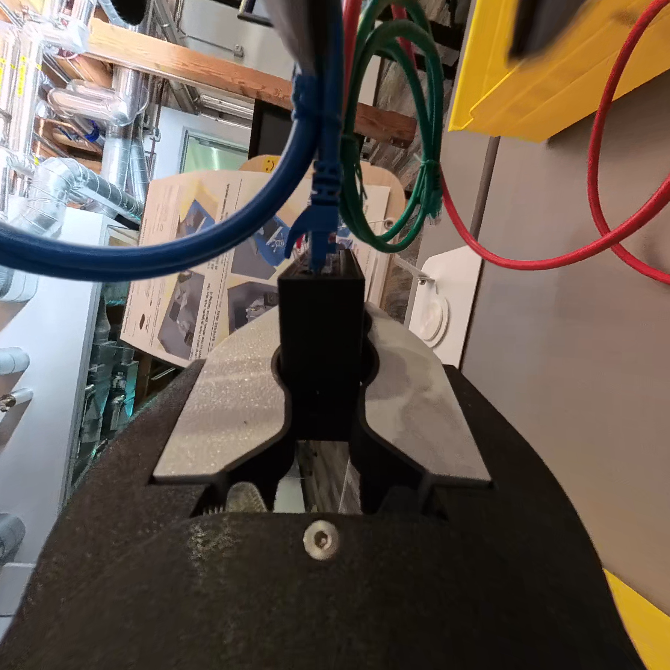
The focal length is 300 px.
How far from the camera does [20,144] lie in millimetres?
1992

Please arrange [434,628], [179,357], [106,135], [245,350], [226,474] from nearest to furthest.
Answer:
[434,628], [226,474], [245,350], [179,357], [106,135]

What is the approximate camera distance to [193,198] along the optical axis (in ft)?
1.416

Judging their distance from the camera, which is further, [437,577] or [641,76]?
[641,76]

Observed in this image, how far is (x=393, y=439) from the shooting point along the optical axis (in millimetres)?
71

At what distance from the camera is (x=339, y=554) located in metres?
0.049

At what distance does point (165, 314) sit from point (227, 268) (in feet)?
0.434

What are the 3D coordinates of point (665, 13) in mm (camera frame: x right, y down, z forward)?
(200, -196, 186)

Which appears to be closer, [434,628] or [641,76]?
[434,628]

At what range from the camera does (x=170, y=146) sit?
3521 mm

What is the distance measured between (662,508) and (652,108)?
288 millimetres

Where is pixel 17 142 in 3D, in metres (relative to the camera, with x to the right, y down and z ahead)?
(-2.208, -1.334, 1.990)

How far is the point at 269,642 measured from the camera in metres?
0.040

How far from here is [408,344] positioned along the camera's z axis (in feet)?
0.338

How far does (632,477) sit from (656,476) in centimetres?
1.4

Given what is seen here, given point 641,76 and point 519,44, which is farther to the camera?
point 641,76

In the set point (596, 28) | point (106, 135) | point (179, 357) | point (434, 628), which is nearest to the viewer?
point (434, 628)

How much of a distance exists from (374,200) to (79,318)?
9.504ft

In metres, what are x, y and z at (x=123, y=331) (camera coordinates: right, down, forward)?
(-0.373, -0.006, 0.517)

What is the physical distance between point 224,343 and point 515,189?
407mm

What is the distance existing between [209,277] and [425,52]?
0.358 m

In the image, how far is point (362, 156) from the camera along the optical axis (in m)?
4.534

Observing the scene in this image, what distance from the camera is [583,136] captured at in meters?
0.291
